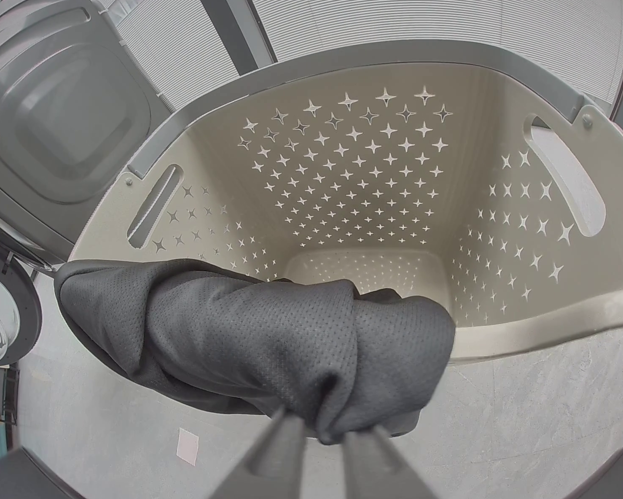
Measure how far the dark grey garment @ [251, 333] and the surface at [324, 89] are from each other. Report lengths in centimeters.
24.3 centimeters
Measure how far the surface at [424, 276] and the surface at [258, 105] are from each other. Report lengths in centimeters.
37.8 centimeters
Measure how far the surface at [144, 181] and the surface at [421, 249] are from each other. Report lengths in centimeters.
43.5 centimeters
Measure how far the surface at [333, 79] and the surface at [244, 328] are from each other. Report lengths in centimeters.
24.2 centimeters
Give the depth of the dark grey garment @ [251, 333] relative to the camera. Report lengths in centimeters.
6.8 centimeters
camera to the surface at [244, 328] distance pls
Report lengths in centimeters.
7.0 centimeters
